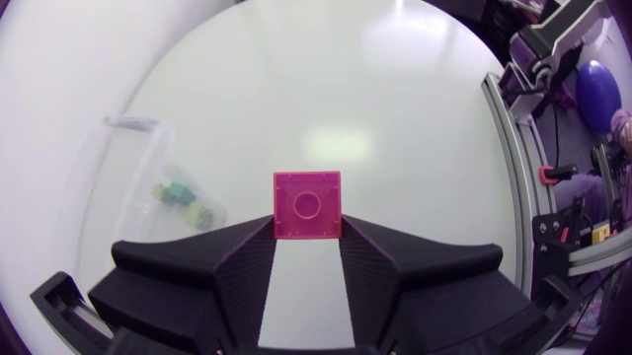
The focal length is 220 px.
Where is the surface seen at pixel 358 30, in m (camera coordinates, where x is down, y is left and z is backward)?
(-0.302, -0.120, -0.443)

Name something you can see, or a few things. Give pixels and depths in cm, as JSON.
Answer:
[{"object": "container", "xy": [138, 169], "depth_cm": 13.3}, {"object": "magenta brick", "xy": [307, 205], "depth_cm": 10.9}]

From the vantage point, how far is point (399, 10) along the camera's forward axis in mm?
474

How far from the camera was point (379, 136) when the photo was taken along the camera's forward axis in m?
0.314

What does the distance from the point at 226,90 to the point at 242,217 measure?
262mm

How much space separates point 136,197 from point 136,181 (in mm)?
12

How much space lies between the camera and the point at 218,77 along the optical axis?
441 mm

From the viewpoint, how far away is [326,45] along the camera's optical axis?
42.9cm

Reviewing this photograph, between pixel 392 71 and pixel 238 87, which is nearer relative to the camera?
pixel 392 71

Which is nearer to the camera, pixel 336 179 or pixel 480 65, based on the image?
pixel 336 179

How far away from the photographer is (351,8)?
0.500 m

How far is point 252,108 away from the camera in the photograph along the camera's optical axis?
378 millimetres

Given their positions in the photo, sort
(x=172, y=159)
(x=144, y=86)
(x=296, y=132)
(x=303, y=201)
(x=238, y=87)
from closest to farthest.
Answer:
1. (x=303, y=201)
2. (x=296, y=132)
3. (x=172, y=159)
4. (x=238, y=87)
5. (x=144, y=86)

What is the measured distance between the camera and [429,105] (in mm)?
325

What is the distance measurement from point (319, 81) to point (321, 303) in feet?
1.142

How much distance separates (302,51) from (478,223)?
0.446 m

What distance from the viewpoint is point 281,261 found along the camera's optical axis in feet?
0.848

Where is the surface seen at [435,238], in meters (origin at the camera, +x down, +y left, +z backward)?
(0.098, -0.164, -0.238)
